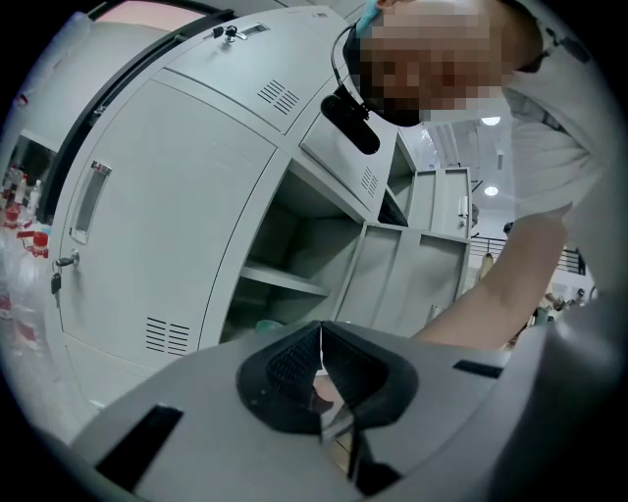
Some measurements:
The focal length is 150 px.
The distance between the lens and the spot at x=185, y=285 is 0.17 m.
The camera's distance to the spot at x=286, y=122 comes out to 0.21 m.
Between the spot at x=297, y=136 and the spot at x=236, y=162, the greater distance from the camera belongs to the spot at x=297, y=136.
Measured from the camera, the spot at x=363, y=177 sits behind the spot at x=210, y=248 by 0.16 m.
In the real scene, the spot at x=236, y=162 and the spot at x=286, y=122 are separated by 0.12 m, point to point.
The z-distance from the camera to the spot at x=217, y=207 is 0.18 m.
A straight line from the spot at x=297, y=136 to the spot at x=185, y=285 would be 0.30 m long.
